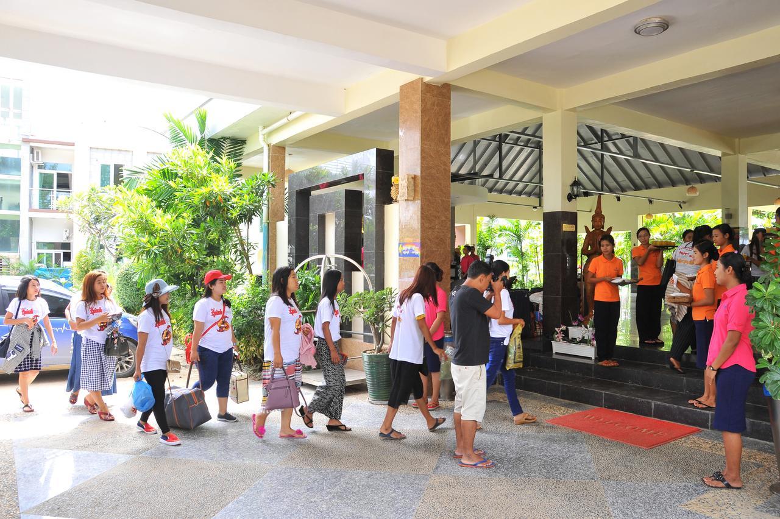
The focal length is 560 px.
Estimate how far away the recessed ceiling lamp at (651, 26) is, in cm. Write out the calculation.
Opposite edges: (633, 30), (669, 23)
True size ≈ 38.6 cm
Size in the image = √((669 − 633)² + (30 − 23)²) = 37 px
Distance from the camera = focal length × true size ÷ size in the image = 560 × 38.6 ÷ 37 = 584.2 cm
